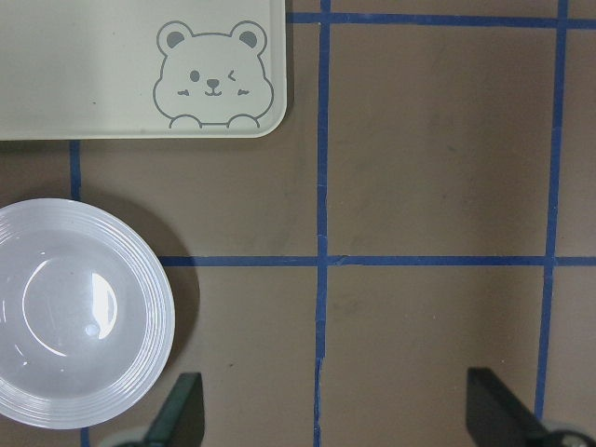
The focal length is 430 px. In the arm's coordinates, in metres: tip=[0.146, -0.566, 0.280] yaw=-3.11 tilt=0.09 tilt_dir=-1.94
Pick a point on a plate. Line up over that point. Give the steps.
Plate: pixel (88, 303)
Going straight down, the gripper lands at: (303, 272)
Offset right in the picture ≈ -0.216 m
Offset up in the picture ≈ -0.024 m
Picture right, in the arm's axes = (cos(yaw), sin(yaw)) = (cos(-3.11), sin(-3.11)) = (-1.000, -0.032)
Picture up, in the arm's axes = (-sin(yaw), cos(yaw)) = (0.032, -1.000)
Move = offset right × picture right + offset up × picture up = -0.216 × (-1.000, -0.032) + (-0.024) × (0.032, -1.000) = (0.215, 0.031) m
New position = tip + move = (0.146, -0.566) + (0.215, 0.031) = (0.361, -0.535) m
Distance to move = √(0.215² + 0.031²) = 0.217 m
Lined up to begin with (within 0.02 m)? 0.217 ≥ 0.02, so no
